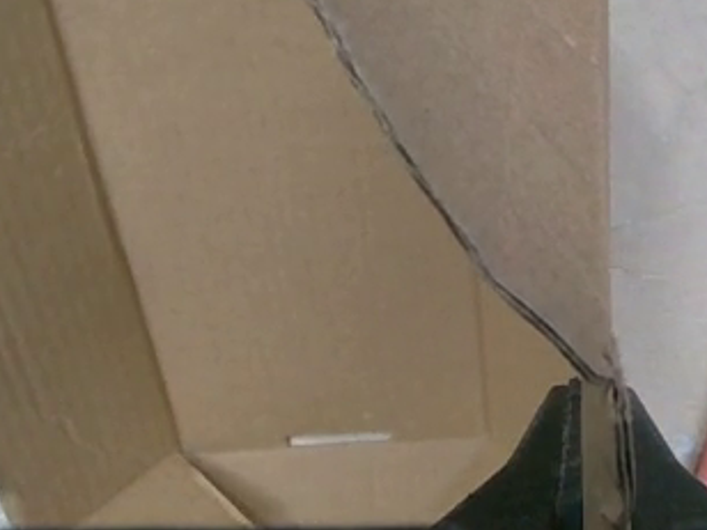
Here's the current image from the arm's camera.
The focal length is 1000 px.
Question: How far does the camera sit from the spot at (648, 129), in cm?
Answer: 28.1

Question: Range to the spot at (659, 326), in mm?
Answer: 290

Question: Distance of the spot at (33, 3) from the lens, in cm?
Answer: 22.1

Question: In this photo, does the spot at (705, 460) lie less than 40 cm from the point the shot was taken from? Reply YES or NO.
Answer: YES

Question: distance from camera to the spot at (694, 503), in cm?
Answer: 9.1

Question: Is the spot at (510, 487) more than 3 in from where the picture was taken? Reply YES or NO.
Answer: YES

